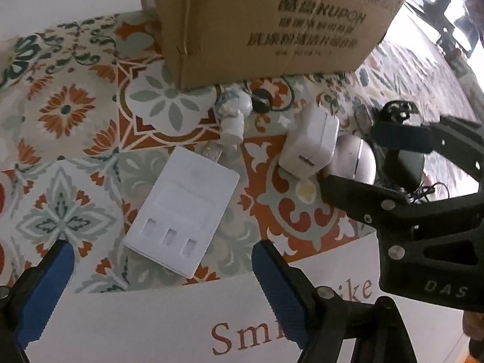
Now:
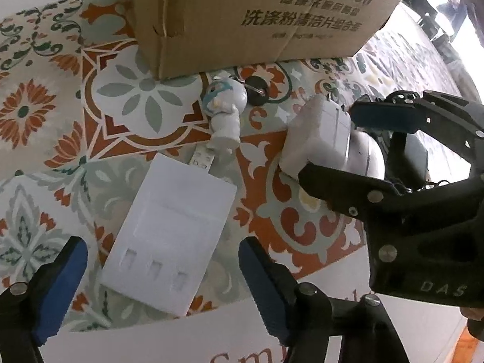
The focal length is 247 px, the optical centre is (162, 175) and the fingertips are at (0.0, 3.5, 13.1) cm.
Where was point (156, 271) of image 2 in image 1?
[170, 237]
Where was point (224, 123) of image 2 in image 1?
[231, 124]
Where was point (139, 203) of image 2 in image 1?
[159, 186]
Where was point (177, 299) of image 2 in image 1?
[186, 262]
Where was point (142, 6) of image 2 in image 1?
[167, 30]
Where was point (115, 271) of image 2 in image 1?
[137, 237]
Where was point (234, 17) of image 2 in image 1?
[241, 39]
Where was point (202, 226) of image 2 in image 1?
[209, 206]
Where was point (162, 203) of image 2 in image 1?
[178, 186]
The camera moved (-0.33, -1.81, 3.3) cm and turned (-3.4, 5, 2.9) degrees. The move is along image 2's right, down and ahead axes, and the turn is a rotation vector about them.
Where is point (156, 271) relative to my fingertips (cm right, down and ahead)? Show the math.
Match in image 1: (170, 237)
Lens distortion: small
Corrected for the turn = (170, 237) rotated by (3.4, -5, -2.9) degrees = (151, 222)
Parallax in y = 222 - 271 = -49 px
Pixels from centre = 222 - 175 = 47 px
Depth = (focal length · move down - pixels from centre · move ahead) / parallax = (247 · (-1.81) - 47 · 3.3) / (-49) = (-447.07 - 155.1) / (-49) = -602.17 / (-49) = 12.3 cm
Right of the camera ≈ -0.3 cm
Down from the camera ≈ 5.0 cm
From the fingertips = (right, down, depth) - fingertips = (-0.3, 5.0, 12.3) - (0.0, 3.5, 13.1) = (-0.3, 1.5, -0.8) cm
Between the fingers? maybe
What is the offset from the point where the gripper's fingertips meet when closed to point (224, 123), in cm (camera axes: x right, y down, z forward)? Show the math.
Match in image 1: (231, 124)
Lens distortion: small
Corrected for the turn = (231, 124) rotated by (3.4, -5, -2.9) degrees = (206, 107)
Parallax in x = 206 - 224 = -18 px
Pixels from centre = 206 - 162 = 44 px
Depth = (focal length · move right - pixels from centre · move ahead) / parallax = (247 · (-0.33) - 44 · 3.3) / (-18) = (-81.51 - 145.2) / (-18) = -226.71 / (-18) = 12.6 cm
Right of the camera ≈ 3.3 cm
Down from the camera ≈ -2.8 cm
From the fingertips = (right, down, depth) - fingertips = (3.3, -2.8, 12.6) - (0.0, 3.5, 13.1) = (3.3, -6.3, -0.5) cm
Between the fingers? no
